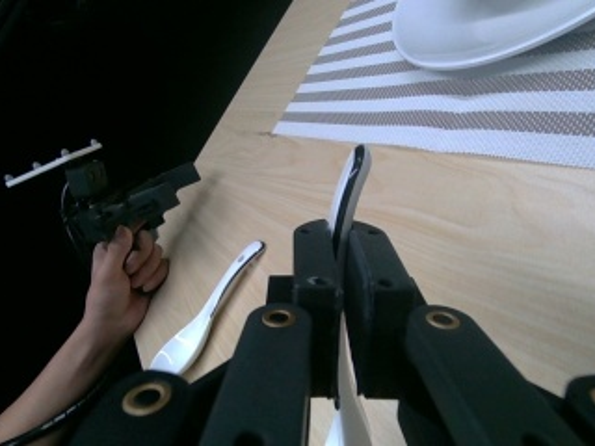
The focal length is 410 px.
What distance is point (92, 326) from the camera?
0.409 meters

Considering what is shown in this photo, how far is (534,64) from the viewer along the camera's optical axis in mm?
202

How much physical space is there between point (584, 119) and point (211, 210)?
0.351m

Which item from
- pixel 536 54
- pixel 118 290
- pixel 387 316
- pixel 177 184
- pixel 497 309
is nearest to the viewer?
pixel 387 316

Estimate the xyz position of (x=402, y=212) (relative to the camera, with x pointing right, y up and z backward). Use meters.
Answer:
(0.058, 0.006, -0.226)

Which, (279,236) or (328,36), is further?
(328,36)

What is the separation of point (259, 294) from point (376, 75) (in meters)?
0.190

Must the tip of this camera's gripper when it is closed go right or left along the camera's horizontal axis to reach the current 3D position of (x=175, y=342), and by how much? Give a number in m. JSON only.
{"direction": "left", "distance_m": 0.105}

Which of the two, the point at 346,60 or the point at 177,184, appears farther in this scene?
the point at 177,184

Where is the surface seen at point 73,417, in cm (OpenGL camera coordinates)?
(-23.2, -20.1, -41.3)

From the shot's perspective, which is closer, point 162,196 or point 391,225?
point 391,225

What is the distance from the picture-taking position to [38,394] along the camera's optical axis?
0.411m

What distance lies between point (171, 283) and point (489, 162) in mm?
342

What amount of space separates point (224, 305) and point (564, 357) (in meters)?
0.243

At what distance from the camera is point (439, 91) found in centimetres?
24.6

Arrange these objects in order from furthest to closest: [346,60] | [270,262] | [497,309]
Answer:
1. [346,60]
2. [270,262]
3. [497,309]

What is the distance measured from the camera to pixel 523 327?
151 millimetres

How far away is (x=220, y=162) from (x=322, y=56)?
0.174m

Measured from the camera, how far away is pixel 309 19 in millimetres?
491

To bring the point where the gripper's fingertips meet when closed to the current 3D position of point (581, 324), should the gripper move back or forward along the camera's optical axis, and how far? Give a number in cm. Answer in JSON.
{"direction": "forward", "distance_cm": 2.5}

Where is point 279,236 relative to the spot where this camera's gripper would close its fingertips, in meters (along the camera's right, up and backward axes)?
(-0.022, -0.004, -0.198)

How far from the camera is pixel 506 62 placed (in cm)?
21.7

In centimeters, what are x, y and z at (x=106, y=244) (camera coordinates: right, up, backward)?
(-18.9, -2.1, -39.8)

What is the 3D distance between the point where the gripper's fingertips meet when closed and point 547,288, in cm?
9.5

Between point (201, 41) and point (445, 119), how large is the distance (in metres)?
1.041

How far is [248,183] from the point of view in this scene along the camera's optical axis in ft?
1.327

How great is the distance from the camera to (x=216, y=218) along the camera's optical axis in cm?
42.3
